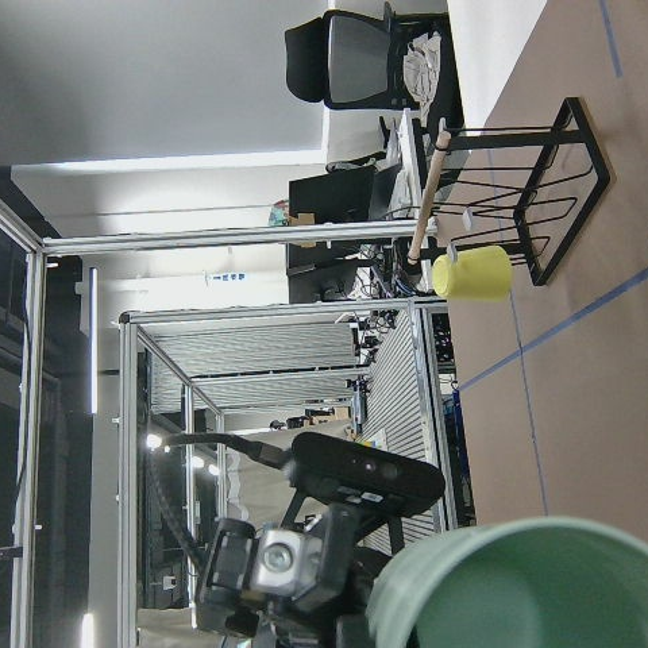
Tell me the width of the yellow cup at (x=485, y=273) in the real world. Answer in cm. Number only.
6.5
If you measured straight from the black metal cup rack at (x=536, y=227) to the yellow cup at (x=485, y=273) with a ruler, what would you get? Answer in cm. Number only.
14.5
